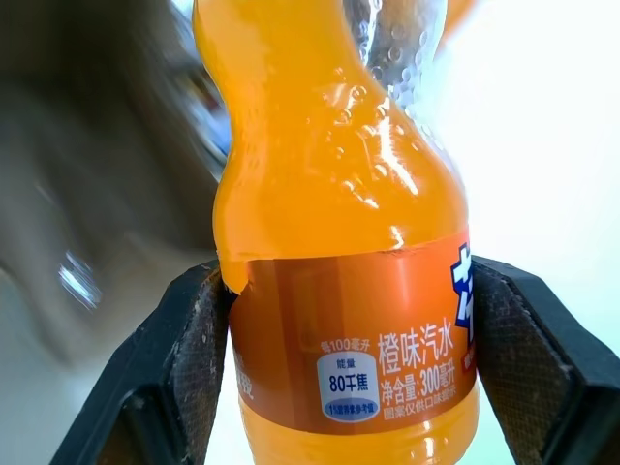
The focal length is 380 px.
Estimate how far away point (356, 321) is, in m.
0.069
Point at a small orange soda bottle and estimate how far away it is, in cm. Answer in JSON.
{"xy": [341, 210], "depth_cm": 7.1}
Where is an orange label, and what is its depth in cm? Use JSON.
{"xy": [354, 344], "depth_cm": 6.9}
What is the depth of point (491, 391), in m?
0.081
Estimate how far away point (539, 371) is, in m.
0.065
